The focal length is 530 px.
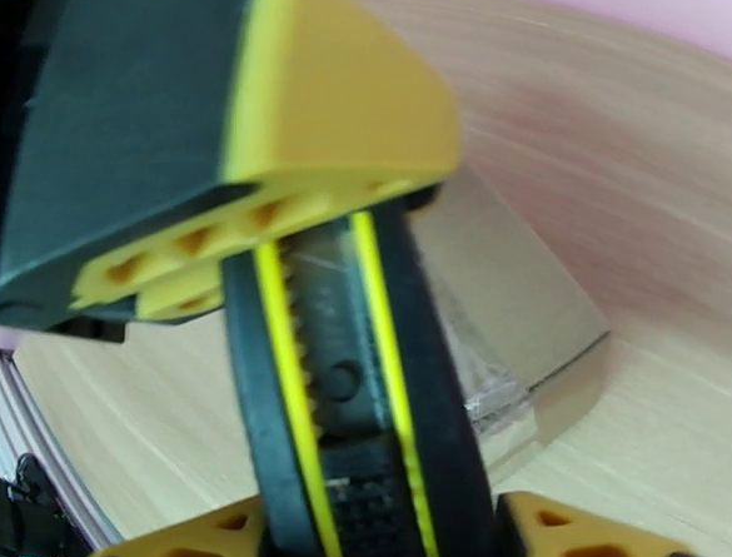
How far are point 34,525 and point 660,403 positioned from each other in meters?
0.55

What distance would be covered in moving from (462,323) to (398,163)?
147 millimetres

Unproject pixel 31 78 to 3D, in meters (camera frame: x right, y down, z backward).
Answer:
(-0.053, -0.030, -0.064)

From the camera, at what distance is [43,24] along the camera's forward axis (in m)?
0.07

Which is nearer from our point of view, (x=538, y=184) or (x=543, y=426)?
(x=543, y=426)

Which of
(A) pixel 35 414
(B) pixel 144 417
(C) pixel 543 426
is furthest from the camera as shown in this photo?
(A) pixel 35 414

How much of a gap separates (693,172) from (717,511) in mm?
270

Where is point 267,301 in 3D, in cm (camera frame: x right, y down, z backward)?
(-1.5, 0.3, -7.8)

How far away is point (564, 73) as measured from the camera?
1.477 feet

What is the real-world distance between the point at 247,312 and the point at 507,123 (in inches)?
16.63

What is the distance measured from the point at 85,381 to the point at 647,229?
0.56 metres

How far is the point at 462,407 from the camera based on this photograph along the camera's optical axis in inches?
2.94

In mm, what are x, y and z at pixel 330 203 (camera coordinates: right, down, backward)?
(-5, -10, -73)

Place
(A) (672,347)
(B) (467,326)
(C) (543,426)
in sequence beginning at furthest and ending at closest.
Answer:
(A) (672,347)
(C) (543,426)
(B) (467,326)

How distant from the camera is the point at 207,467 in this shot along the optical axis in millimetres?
405

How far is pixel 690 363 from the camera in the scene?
311 mm

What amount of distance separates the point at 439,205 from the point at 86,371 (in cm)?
44.6

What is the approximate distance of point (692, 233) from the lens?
34.6 cm

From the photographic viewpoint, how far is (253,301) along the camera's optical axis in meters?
0.08

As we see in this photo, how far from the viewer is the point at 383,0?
591 millimetres

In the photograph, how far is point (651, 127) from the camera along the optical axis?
0.40m

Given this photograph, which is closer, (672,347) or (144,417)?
(672,347)
